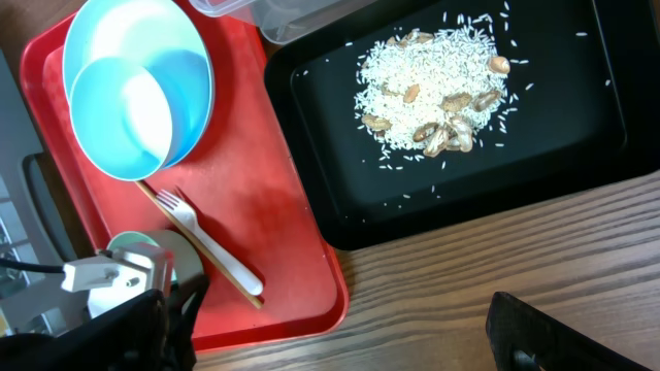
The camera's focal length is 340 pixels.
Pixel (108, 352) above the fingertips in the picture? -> No.
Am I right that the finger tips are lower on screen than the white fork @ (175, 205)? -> Yes.
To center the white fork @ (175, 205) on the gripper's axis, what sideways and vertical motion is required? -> Left: 17.3 centimeters; down: 10.8 centimeters.
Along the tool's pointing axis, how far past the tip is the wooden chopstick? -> 21.8 centimeters.
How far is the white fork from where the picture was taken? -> 37.9 centimeters.
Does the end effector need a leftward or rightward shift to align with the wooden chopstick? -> Left.
